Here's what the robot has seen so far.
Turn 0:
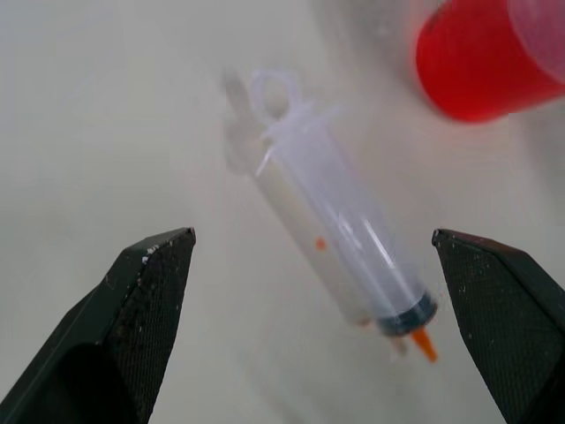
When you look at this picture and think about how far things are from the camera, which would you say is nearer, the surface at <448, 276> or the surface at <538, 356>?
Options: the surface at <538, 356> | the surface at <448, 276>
the surface at <538, 356>

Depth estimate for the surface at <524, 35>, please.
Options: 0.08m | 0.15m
0.15m

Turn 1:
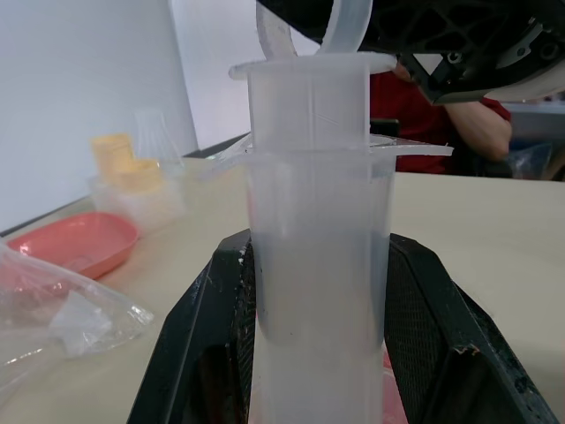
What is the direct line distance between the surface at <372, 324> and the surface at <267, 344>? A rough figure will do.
0.03m

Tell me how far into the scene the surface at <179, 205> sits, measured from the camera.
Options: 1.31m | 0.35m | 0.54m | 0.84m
0.54m

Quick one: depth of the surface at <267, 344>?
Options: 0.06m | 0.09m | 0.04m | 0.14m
0.09m

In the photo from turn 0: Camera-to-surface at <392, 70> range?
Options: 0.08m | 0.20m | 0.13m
0.20m

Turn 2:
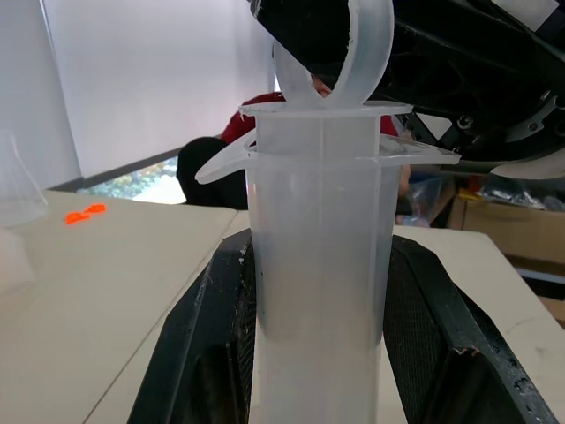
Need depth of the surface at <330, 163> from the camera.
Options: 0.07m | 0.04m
0.07m

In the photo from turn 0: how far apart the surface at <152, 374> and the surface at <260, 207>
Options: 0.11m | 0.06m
0.11m

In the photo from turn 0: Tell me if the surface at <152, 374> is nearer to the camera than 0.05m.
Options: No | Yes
No

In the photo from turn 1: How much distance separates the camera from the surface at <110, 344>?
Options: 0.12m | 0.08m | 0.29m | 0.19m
0.29m

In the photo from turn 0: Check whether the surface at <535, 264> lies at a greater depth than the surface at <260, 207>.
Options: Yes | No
No

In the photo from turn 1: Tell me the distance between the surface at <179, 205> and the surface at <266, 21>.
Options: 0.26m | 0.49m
0.49m

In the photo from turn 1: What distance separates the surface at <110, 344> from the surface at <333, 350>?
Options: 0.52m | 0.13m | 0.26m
0.26m

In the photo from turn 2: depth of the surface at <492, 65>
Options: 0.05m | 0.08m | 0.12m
0.08m

